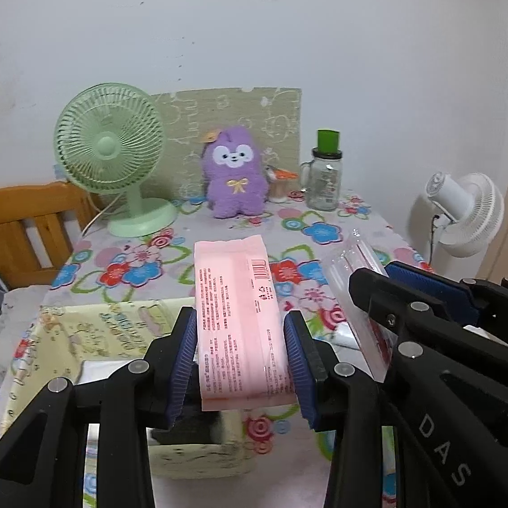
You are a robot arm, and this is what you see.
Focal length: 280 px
Hooking the white fan at <471, 203> and towing it rightward across the picture would take it which way, away from the centre or toward the centre? Answer: Away from the centre
Moving the center of a region of interest from the purple plush toy over to the green desk fan at <109, 130>, is the horizontal move to the left or right? Answer: Left
Suppose the pink packet at <241, 346> were placed in the green desk fan at <109, 130>'s spot. Would it appear smaller in the camera image than it does now? Answer: Yes
If this image were rotated 180 degrees, on which side of the green desk fan at <109, 130> would the purple plush toy be, right or left? Answer: Left
To set a block down between the pink packet at <241, 346> and the white fan at <471, 203> in the image, which side of the pink packet at <241, 346> should it go on, left or right? Answer: Right
If a background remover erased everything farther away than the nearer of the purple plush toy and the green desk fan at <109, 130>, would the purple plush toy survive? Answer: No
